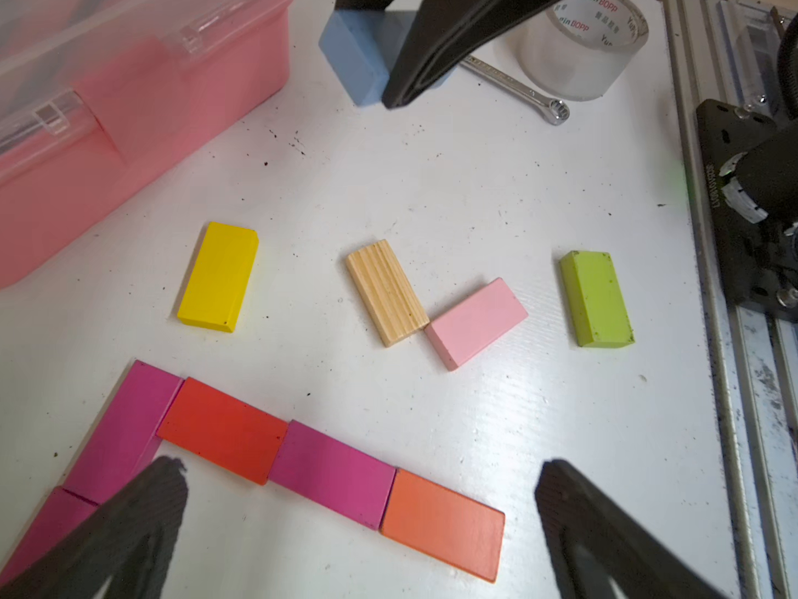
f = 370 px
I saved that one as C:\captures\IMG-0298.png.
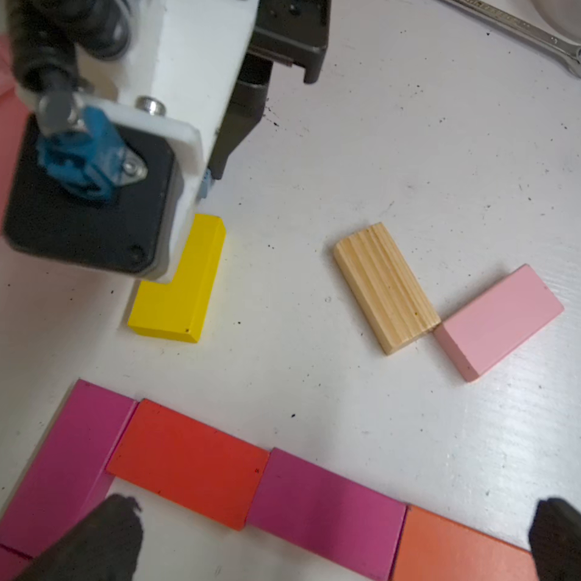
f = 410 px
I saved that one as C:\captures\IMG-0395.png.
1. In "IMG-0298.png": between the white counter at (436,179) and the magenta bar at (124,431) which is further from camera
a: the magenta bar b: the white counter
b
